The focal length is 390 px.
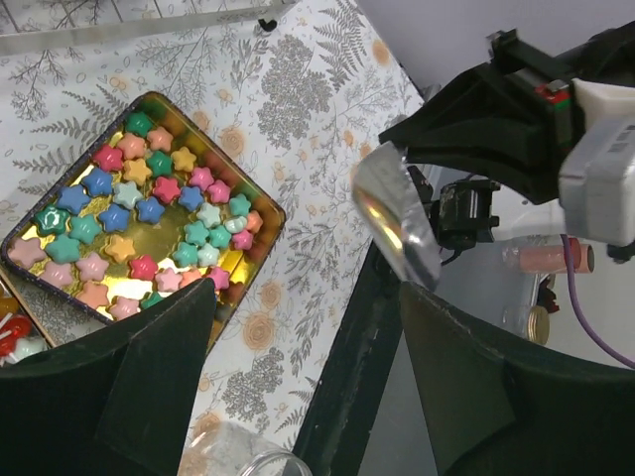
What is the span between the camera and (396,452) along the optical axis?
0.557 metres

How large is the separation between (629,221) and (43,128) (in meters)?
0.380

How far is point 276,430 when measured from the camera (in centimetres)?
42.5

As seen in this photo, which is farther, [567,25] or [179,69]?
[567,25]

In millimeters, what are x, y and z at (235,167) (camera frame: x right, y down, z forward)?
(-68, -68, 356)

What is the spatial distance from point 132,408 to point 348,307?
0.445 m

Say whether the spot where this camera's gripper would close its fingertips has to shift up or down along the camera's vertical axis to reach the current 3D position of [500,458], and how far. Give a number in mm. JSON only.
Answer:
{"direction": "down", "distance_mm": 23}

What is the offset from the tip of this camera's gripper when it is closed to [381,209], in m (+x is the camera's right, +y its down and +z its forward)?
(0.040, -0.035, 0.059)

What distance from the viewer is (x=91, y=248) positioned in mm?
313

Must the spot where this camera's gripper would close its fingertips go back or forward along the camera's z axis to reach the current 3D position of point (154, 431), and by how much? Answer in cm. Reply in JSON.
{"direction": "back", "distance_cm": 5.5}

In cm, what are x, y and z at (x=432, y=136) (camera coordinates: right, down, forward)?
(8.0, -6.9, 25.5)

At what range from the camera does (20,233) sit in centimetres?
27.6

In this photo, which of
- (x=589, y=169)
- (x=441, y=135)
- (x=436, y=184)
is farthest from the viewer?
(x=436, y=184)

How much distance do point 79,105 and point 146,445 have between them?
0.325 m

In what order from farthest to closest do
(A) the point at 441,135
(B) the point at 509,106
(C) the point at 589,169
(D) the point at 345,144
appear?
1. (D) the point at 345,144
2. (A) the point at 441,135
3. (B) the point at 509,106
4. (C) the point at 589,169

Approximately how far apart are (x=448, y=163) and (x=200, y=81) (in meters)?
0.272

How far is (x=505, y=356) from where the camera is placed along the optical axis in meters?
0.076

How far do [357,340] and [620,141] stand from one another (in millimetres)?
408

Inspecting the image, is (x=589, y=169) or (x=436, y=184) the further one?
(x=436, y=184)

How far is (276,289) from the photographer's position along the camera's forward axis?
0.441 metres

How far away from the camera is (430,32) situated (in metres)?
0.621

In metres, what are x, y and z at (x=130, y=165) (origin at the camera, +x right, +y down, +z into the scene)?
(-0.152, -0.065, 0.327)

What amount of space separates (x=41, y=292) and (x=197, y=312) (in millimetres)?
238

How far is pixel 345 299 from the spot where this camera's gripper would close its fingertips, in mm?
370

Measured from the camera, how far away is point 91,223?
1.014ft

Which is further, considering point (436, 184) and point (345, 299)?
point (436, 184)

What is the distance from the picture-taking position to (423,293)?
12.6cm
